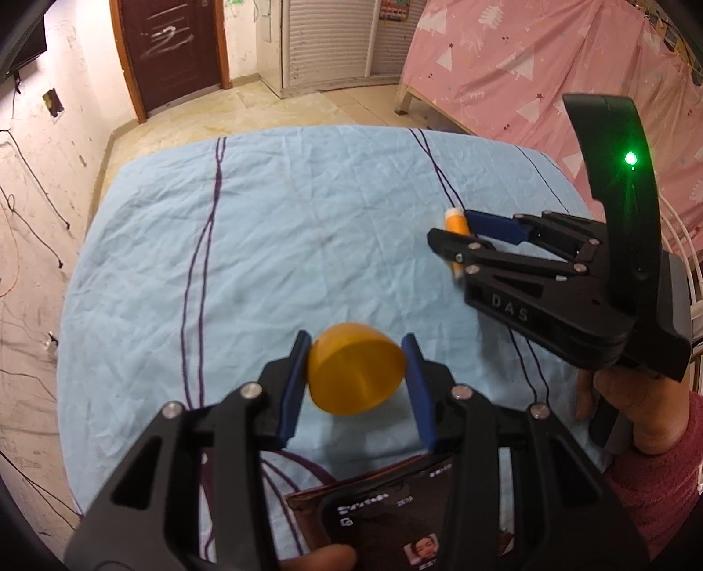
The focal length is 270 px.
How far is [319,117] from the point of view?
1.601m

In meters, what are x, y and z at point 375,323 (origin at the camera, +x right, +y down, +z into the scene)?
(0.012, 0.027, 0.160)

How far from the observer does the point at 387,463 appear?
0.119m

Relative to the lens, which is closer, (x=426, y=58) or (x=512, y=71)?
(x=512, y=71)

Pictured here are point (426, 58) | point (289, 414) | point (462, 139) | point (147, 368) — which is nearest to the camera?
point (289, 414)

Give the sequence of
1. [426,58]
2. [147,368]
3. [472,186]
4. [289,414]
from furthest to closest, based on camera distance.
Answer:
[426,58]
[472,186]
[147,368]
[289,414]

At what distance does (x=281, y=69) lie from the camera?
58.45 inches

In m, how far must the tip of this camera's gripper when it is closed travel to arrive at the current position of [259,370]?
0.056

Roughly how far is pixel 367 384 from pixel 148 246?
0.189m

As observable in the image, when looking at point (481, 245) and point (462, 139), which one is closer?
point (481, 245)

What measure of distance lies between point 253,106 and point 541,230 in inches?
84.46

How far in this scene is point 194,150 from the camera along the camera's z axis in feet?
0.725

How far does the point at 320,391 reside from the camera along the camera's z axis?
0.332 feet

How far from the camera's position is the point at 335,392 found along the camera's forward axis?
0.103 metres

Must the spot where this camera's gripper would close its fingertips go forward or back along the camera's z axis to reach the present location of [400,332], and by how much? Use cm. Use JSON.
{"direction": "forward", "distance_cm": 2.8}

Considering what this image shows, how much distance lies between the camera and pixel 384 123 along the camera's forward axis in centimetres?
164.4

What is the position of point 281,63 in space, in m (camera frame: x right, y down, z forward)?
(-0.534, -1.540, 1.445)

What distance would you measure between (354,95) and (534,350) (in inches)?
88.87

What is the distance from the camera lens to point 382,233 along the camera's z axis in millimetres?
194

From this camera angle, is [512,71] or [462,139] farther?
[512,71]

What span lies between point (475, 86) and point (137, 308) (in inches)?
66.51

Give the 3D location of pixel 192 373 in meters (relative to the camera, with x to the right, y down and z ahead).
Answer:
(-0.093, 0.054, 0.128)

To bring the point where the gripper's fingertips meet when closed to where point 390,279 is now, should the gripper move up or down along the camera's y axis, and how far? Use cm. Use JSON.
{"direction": "up", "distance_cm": 3.4}

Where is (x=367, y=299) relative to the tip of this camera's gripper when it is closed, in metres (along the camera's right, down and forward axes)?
(0.008, -0.022, 0.037)

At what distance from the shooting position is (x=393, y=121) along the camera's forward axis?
1.666m

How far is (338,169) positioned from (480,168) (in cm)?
15.6

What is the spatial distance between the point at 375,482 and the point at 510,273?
0.119 m
